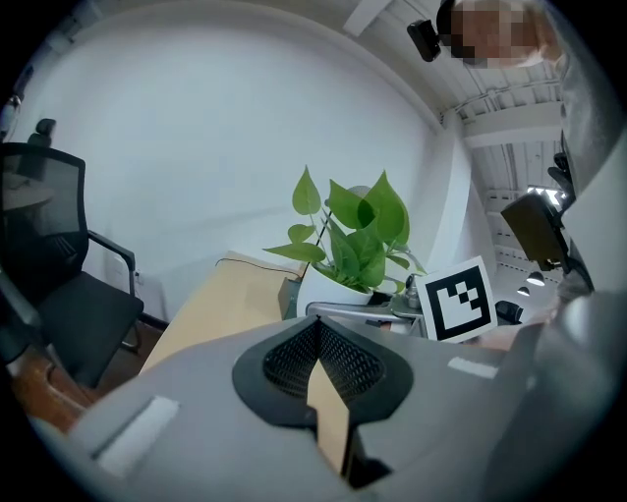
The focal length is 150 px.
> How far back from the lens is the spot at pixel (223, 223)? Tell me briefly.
It's about 728 millimetres away.
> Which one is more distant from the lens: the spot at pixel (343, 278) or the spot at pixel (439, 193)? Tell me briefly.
The spot at pixel (439, 193), I'd say.
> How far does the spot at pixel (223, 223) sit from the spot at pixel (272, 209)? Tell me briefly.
Roughly 281 millimetres in a straight line.
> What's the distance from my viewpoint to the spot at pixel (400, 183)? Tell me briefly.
Approximately 1047 millimetres.
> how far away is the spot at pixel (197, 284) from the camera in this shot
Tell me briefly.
I'd estimate 741 millimetres.
